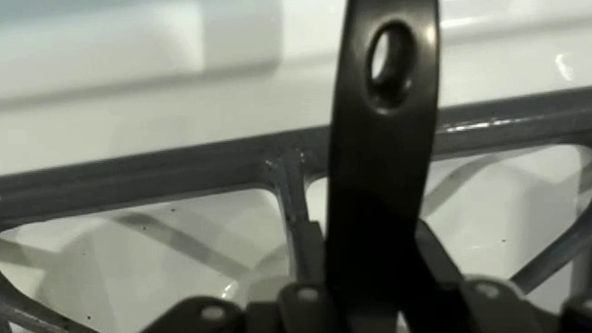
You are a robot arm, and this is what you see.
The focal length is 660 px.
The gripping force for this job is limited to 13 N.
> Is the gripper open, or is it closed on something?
Closed on something
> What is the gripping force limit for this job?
The gripping force limit is 13 N.
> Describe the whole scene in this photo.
A black handle with an oval hole near its end stands upright between the dark gripper fingers at the bottom of the view. Behind it, a dark grey grate runs across a glossy white surface that has a few small dark specks on it.
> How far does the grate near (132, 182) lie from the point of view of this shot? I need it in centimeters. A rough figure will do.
~21 cm
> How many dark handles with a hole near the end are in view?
There is one dark handle with a hole near its end.
